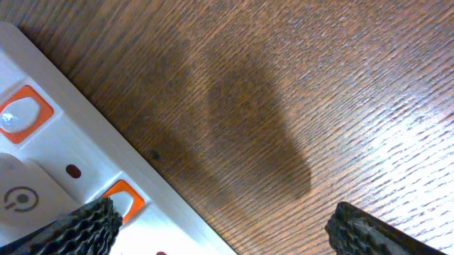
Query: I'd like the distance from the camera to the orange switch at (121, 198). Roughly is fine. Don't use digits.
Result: One hundred four millimetres
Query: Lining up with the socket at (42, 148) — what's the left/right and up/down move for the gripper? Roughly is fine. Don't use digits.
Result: Seventy-nine millimetres left, twenty-one millimetres up
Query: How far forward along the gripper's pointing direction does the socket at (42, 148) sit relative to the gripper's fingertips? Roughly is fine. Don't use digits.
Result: Fourteen millimetres
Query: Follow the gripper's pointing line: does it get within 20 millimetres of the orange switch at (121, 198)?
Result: Nope
